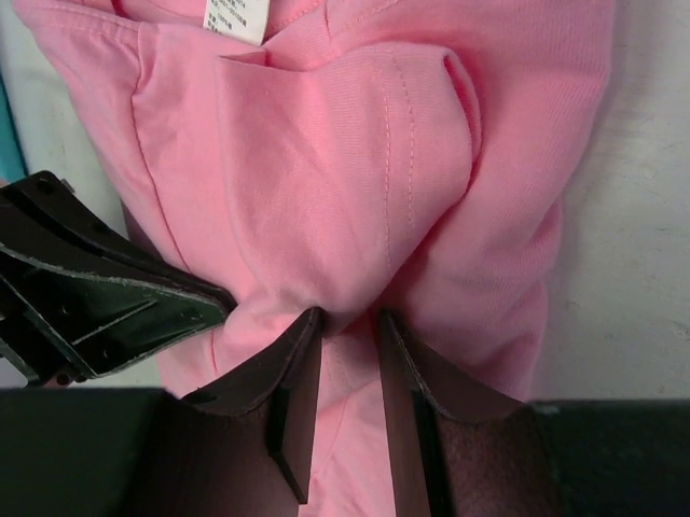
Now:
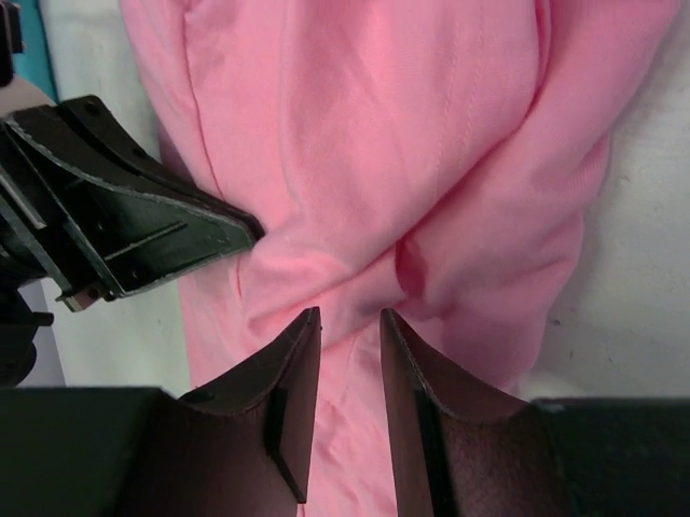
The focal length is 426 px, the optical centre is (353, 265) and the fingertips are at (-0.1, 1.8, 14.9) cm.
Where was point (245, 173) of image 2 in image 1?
[211, 247]
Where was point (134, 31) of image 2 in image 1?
[82, 114]
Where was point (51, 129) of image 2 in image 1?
[2, 218]
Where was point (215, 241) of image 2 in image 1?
[188, 318]
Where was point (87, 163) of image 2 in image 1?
[44, 251]
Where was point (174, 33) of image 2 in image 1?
[121, 117]
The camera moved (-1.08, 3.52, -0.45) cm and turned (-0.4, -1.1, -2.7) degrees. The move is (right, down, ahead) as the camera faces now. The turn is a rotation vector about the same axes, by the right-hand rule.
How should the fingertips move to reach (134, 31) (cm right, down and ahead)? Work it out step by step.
Match in image 1: (82, 114)
Lens distortion: small
With the camera's turn undone = (82, 114) rotated by (0.4, 1.1, 2.7) degrees = (100, 100)
Shift in y = 100 − 31 = 69 px
Pixels from centre = 100 − 265 = -165 px
Depth = (focal length × move down − pixels from centre × move ahead) ÷ shift = (426 × 3.52 − (-165) × (-0.45)) ÷ 69 = (1499.52 − 74.25) ÷ 69 = 1425.27 ÷ 69 = 20.7 cm
Right of the camera ≈ -10.8 cm
Down from the camera ≈ -11.6 cm
From the fingertips = (right, down, depth) − fingertips = (-10.8, -11.6, 20.7) − (-0.1, 1.8, 14.9) = (-10.7, -13.4, 5.8) cm
If I closed now, would that point be between the fingertips? no
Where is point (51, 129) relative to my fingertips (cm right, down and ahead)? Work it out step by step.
Match in image 1: (2, 218)
Lens distortion: small
With the camera's turn undone = (2, 218) rotated by (0.4, 1.1, 2.7) degrees = (18, 200)
Shift in y = 200 − 129 = 71 px
Pixels from centre = 200 − 265 = -65 px
Depth = (focal length × move down − pixels from centre × move ahead) ÷ shift = (426 × 3.52 − (-65) × (-0.45)) ÷ 71 = (1499.52 − 29.25) ÷ 71 = 1470.27 ÷ 71 = 20.7 cm
Right of the camera ≈ -15.0 cm
Down from the camera ≈ -6.7 cm
From the fingertips = (right, down, depth) − fingertips = (-15.0, -6.7, 20.7) − (-0.1, 1.8, 14.9) = (-14.9, -8.5, 5.8) cm
If I closed now, would that point be between the fingertips? no
